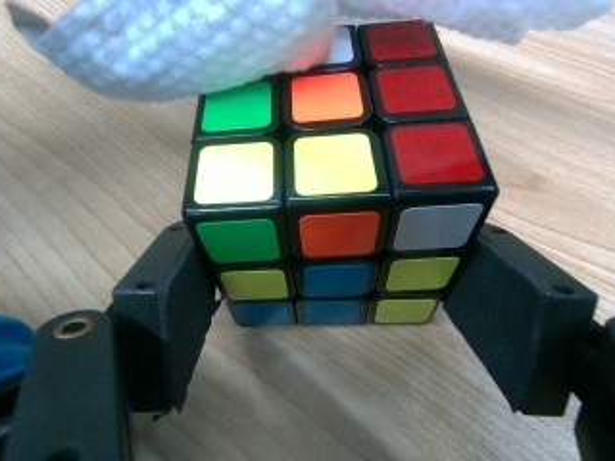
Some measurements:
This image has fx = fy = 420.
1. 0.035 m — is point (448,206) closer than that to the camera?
no
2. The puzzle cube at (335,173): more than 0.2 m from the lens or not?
no
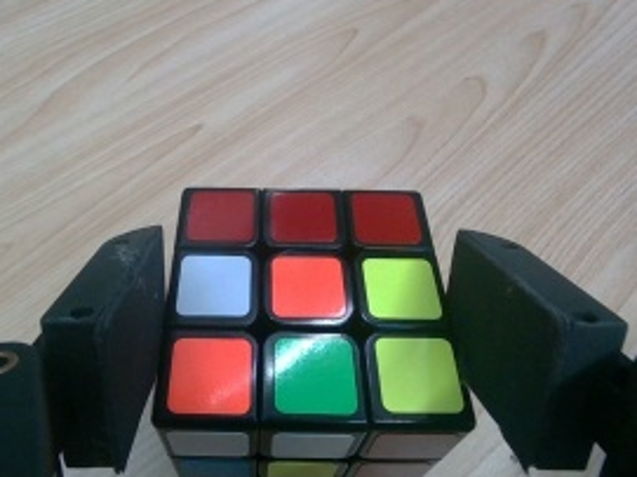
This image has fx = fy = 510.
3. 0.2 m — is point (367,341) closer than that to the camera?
yes
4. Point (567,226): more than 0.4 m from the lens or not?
no
